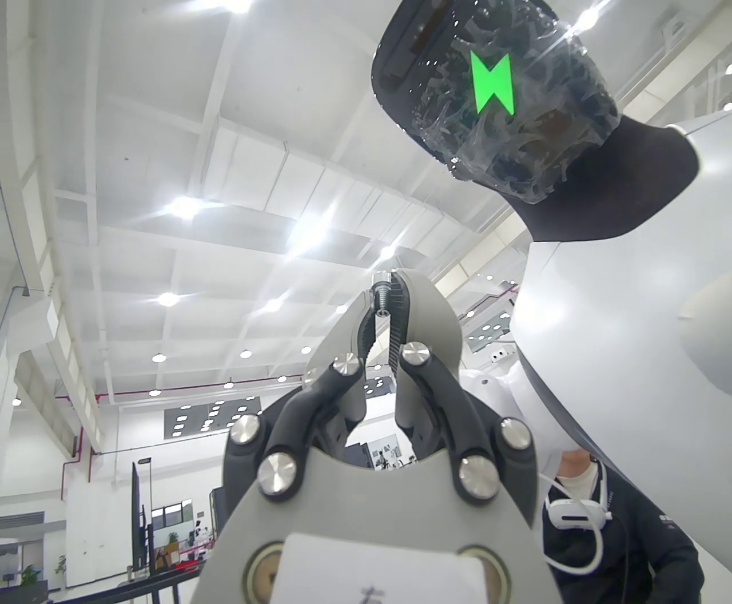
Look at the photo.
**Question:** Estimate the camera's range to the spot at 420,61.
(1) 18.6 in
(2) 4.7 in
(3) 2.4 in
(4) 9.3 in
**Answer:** (4) 9.3 in

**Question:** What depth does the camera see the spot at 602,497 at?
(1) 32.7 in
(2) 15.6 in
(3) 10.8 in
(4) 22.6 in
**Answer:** (1) 32.7 in

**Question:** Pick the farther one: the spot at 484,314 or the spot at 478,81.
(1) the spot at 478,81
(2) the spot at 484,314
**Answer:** (2) the spot at 484,314

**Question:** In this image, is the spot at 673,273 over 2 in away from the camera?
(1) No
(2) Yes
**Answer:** (2) Yes

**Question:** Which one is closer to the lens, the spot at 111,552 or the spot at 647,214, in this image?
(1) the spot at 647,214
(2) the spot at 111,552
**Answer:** (1) the spot at 647,214

